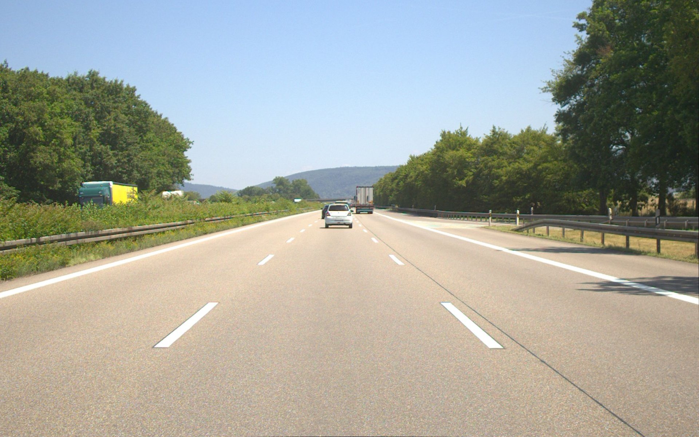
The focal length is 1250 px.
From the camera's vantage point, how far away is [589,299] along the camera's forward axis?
1985 centimetres

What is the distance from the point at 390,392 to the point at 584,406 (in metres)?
1.60

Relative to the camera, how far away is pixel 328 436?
27.0 feet

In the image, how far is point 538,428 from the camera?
8501mm

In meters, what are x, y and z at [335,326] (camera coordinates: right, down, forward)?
(-0.15, 1.38, 15.51)

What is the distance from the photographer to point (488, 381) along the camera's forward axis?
426 inches

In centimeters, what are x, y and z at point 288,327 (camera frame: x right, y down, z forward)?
(-72, 140, 1541)

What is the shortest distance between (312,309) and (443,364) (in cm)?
624

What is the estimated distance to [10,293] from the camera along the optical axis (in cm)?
2078

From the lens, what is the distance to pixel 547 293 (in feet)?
68.7

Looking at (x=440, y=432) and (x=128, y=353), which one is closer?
(x=440, y=432)

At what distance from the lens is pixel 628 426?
847 centimetres

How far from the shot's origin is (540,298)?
20.0 m

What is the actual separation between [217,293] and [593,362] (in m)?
9.79

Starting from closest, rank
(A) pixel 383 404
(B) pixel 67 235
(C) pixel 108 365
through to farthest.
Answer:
(A) pixel 383 404, (C) pixel 108 365, (B) pixel 67 235

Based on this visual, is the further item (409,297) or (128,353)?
(409,297)

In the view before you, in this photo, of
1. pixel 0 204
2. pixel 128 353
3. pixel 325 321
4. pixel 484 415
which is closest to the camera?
pixel 484 415

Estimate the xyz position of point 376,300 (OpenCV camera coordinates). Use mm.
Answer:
(457, 1355, 19647)

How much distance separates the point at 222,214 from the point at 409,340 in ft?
187

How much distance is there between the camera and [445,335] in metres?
14.4

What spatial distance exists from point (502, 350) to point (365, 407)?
3.96 metres

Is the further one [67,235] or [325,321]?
[67,235]

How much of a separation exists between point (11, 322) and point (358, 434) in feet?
29.2
